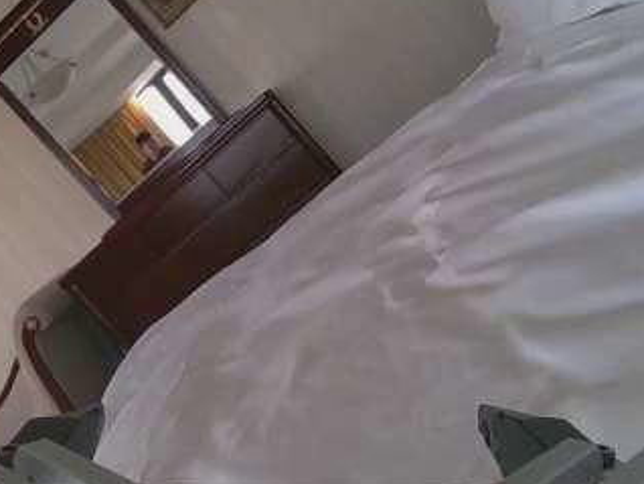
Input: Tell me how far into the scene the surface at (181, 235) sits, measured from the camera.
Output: About 124.3in
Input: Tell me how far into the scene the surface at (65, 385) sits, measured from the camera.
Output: About 118.7in
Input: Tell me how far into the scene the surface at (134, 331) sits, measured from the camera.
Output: About 127.2in
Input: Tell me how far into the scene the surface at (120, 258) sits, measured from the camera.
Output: About 124.8in
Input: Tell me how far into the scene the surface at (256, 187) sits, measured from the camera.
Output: About 122.9in
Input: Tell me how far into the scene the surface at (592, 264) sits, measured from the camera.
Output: About 20.3in
